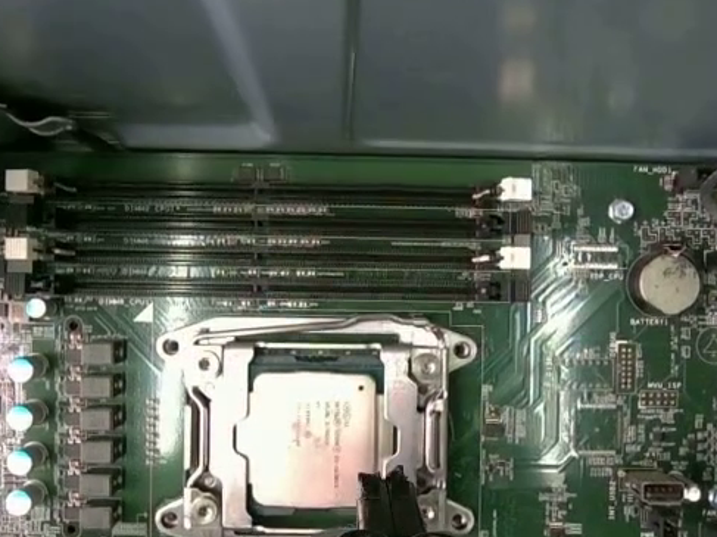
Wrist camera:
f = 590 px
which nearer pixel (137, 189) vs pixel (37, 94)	Pixel (37, 94).
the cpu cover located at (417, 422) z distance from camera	18.1 cm.
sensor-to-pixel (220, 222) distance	18.8 cm.
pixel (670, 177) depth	19.5 cm.
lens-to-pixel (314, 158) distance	19.1 cm.
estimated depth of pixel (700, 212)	19.5 cm.
